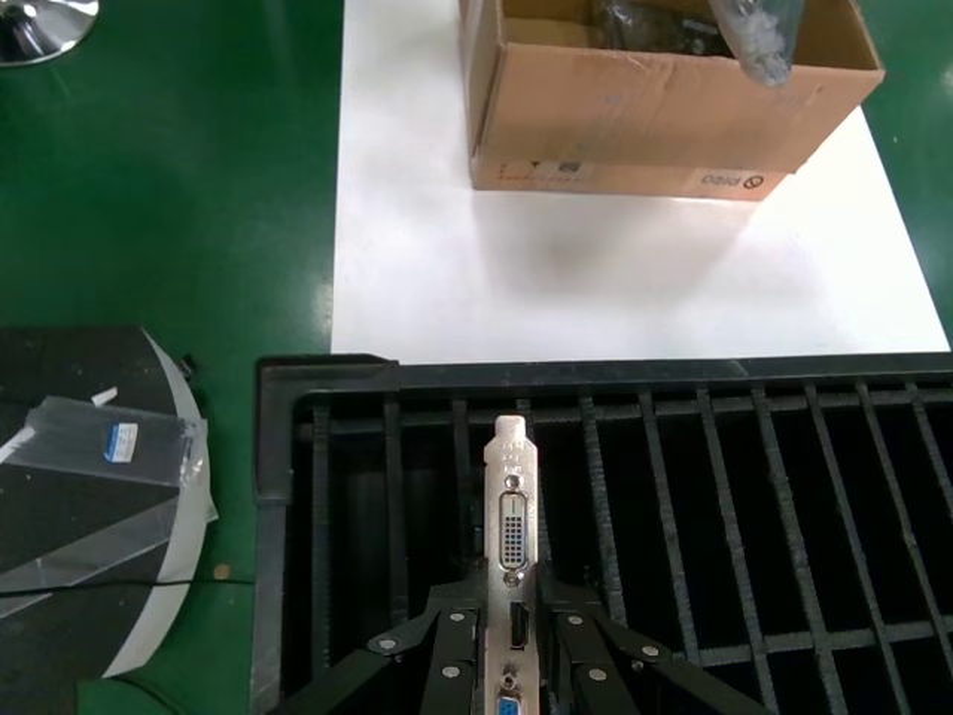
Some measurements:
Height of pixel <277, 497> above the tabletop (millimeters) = 148
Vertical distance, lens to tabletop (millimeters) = 452
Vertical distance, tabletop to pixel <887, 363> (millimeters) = 141
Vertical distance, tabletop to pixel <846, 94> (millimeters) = 144
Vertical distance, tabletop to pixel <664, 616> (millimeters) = 104
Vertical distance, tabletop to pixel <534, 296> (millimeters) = 0
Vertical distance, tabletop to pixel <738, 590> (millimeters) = 122
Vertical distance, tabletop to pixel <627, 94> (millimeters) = 127
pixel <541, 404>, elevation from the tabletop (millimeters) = 121
